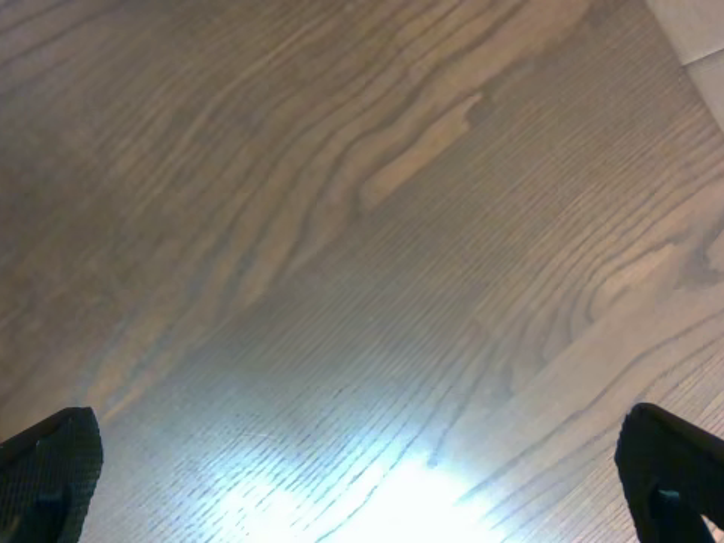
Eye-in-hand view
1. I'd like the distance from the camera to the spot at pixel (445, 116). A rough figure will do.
About 35cm.
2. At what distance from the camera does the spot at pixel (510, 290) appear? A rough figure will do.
Approximately 37cm.
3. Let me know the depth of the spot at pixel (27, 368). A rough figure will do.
31cm, roughly.
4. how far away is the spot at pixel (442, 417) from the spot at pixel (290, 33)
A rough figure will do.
29cm
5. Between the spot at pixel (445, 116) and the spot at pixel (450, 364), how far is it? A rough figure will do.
Straight line: 18cm.
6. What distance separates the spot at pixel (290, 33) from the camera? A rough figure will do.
About 33cm from the camera.
